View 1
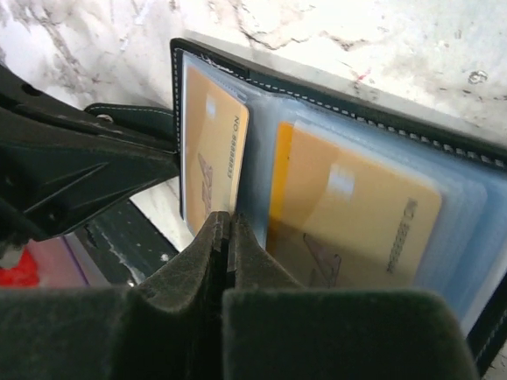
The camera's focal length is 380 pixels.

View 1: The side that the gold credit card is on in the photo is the right.
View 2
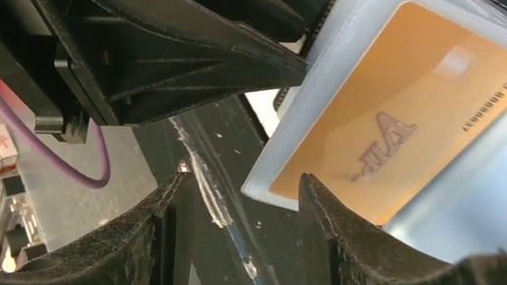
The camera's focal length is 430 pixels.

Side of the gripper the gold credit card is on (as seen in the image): right
